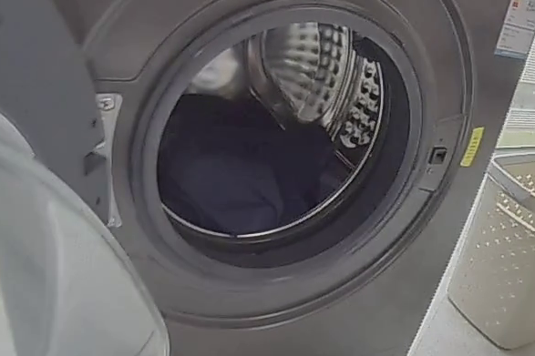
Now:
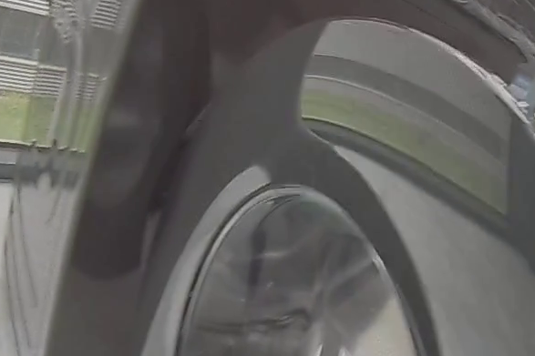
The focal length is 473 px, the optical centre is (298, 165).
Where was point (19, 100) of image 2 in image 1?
hidden
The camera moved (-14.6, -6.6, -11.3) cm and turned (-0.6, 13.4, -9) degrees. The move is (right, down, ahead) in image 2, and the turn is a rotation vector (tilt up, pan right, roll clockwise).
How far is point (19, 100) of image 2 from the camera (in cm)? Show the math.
Same point in image 1: hidden, so can't triangulate
Estimated depth ≈ 101.5 cm
